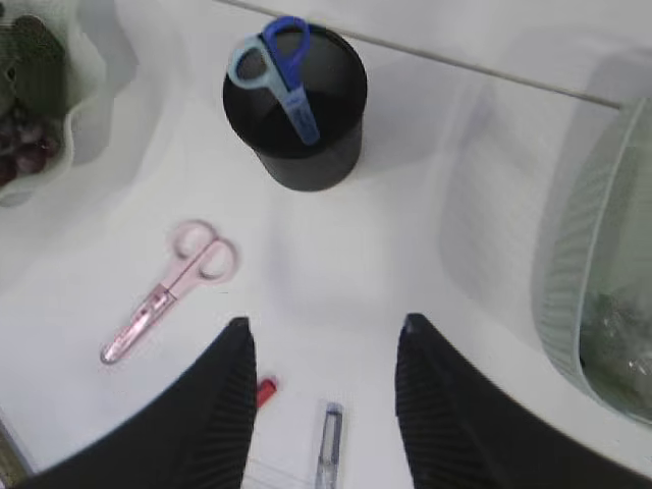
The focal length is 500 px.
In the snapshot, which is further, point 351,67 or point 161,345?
point 161,345

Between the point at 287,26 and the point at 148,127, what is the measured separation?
170 mm

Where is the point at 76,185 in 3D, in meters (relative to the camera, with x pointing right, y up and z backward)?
(-0.196, 0.031, -0.393)

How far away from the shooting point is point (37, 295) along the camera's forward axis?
38.2cm

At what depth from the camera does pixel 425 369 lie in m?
0.093

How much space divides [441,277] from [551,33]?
206 mm

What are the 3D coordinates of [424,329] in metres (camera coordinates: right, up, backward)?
(0.021, -0.023, -0.109)

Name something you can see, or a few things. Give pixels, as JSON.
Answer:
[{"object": "clear plastic sheet", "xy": [615, 345]}]

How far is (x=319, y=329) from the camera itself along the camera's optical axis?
0.365 meters

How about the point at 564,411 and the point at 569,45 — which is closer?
the point at 564,411

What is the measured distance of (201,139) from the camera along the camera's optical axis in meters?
0.393

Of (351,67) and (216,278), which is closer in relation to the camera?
(351,67)

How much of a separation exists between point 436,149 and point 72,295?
296 millimetres

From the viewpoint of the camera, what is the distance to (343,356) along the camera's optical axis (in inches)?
14.23

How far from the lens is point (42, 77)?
36.8cm

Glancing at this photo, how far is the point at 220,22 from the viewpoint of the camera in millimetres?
405

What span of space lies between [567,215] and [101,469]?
0.335 metres

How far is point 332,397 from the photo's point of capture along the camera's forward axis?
1.173 feet
